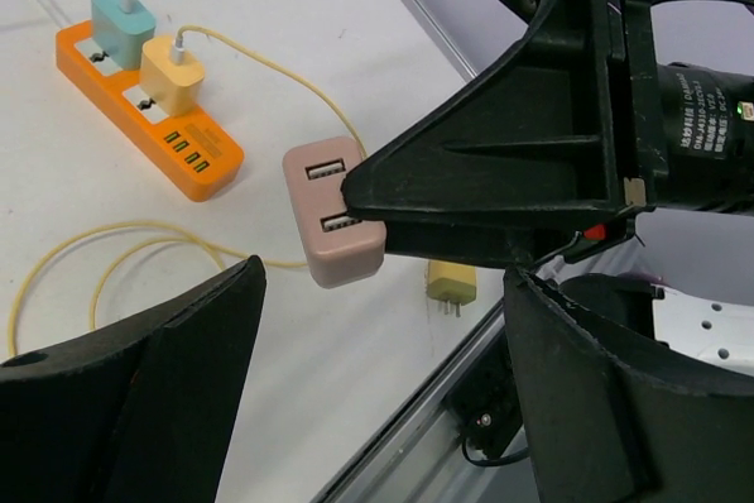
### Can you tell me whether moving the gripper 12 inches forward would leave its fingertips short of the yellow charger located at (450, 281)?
No

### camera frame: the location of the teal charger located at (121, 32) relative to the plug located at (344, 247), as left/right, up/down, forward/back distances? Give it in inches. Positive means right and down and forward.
(-7.1, -5.5, 7.8)

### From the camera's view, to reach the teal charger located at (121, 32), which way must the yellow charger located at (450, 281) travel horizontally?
left

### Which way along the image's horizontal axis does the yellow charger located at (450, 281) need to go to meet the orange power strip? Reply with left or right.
left

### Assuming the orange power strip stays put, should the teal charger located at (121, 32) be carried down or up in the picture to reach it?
down

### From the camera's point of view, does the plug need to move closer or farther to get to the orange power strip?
farther

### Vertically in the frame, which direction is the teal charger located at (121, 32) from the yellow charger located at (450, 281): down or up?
up

